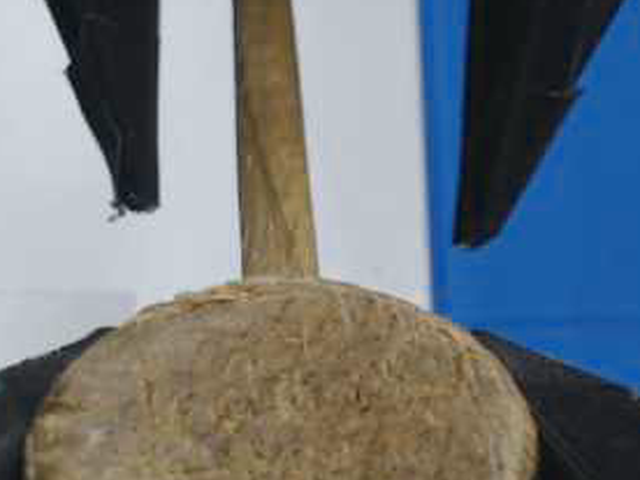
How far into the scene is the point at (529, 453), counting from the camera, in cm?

11.7 centimeters

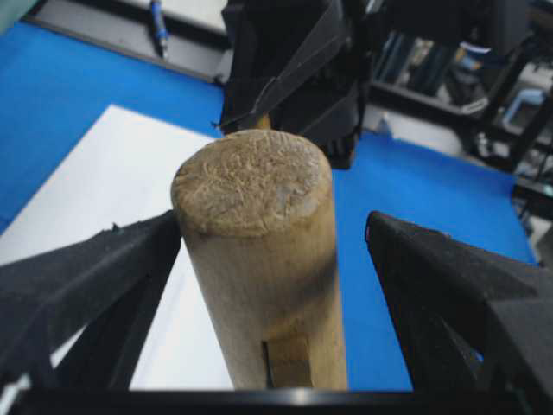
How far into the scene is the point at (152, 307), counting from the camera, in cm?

14.5 centimeters

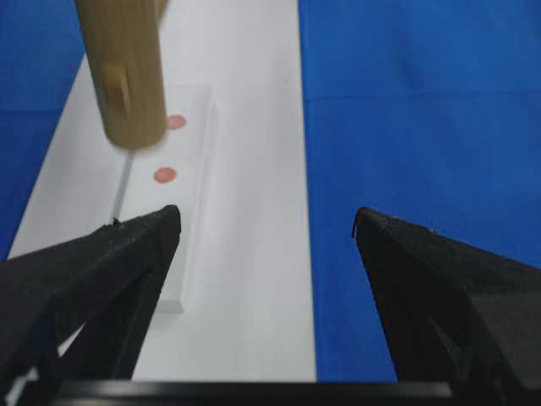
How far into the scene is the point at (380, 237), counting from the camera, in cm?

13.8 centimeters

